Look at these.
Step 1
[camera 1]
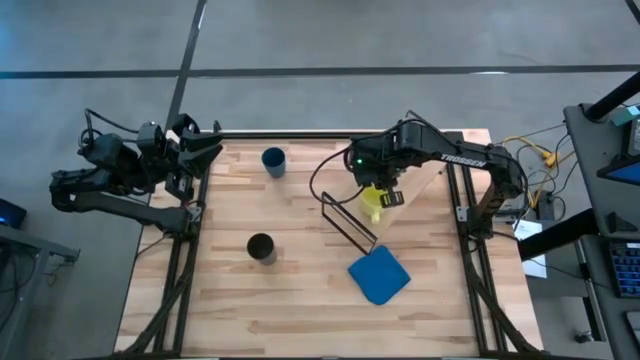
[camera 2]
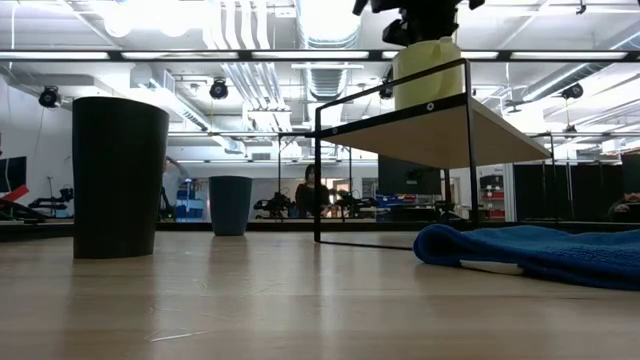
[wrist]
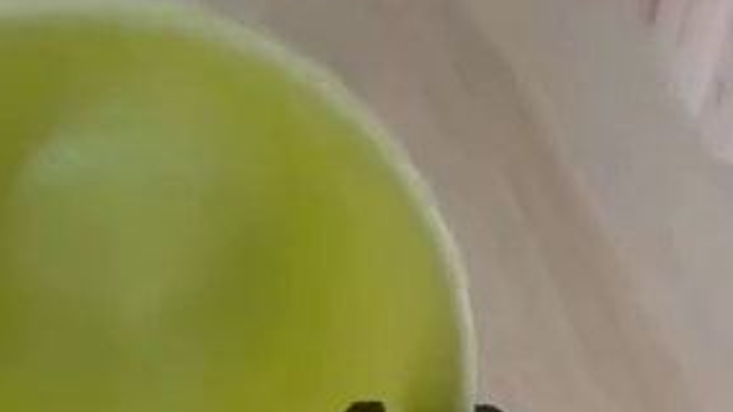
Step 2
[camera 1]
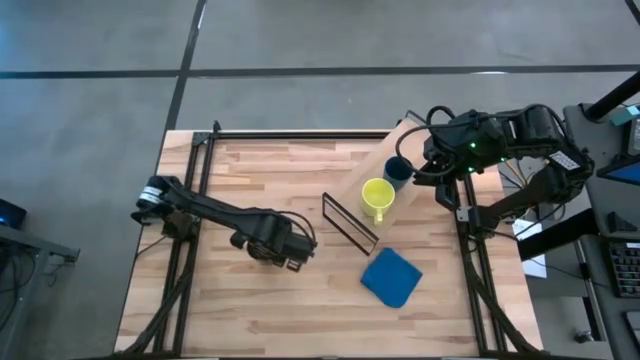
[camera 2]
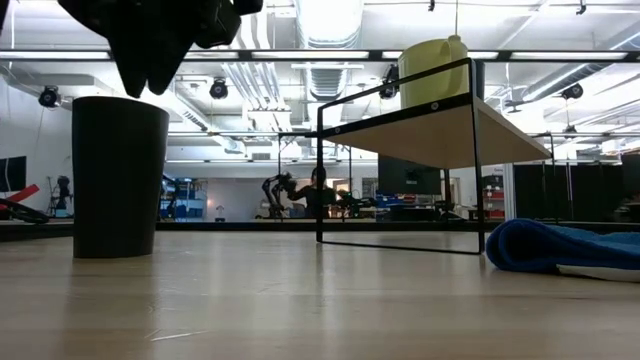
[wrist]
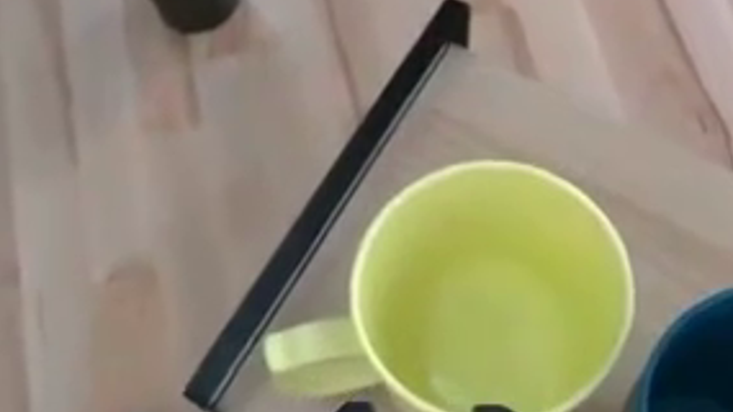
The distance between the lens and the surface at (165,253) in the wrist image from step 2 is 53 centimetres.
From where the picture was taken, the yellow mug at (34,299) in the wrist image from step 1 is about 14 centimetres away.
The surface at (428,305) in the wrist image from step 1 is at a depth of 10 centimetres.
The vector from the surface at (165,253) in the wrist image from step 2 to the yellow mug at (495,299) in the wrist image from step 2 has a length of 27 centimetres.
